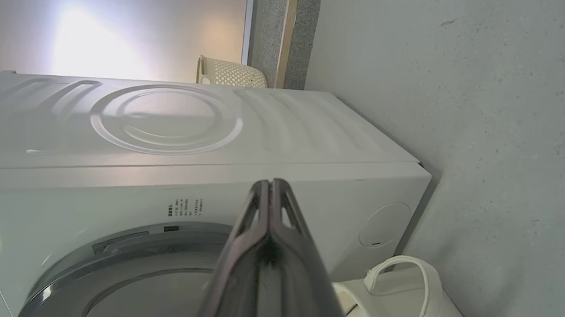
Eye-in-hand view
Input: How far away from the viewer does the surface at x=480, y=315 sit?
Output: The surface at x=480, y=315 sits about 20 inches away.
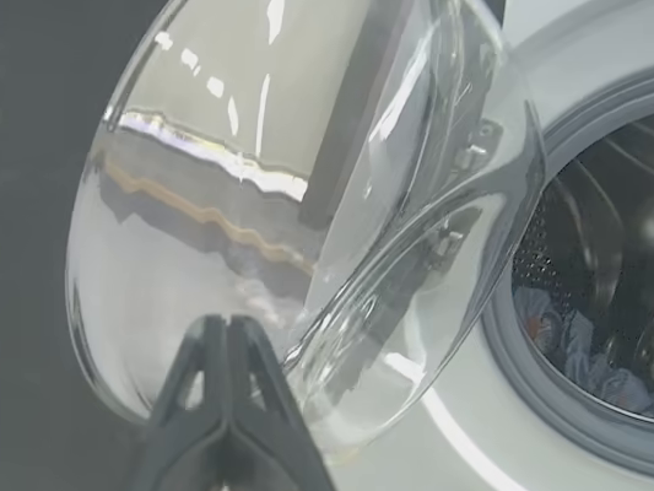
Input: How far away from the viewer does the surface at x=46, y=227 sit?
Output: The surface at x=46, y=227 sits about 8 inches away.
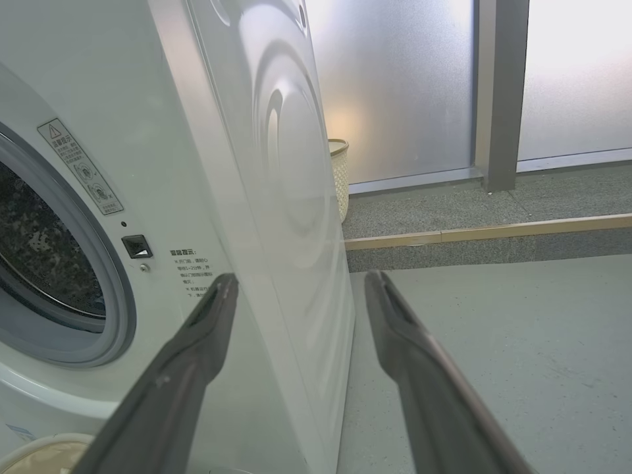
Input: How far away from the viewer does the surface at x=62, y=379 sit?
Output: The surface at x=62, y=379 sits about 17 inches away.
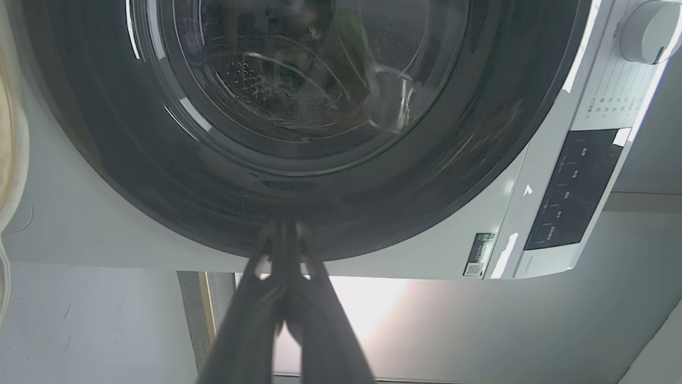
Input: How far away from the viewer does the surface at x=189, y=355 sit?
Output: The surface at x=189, y=355 sits about 59 inches away.
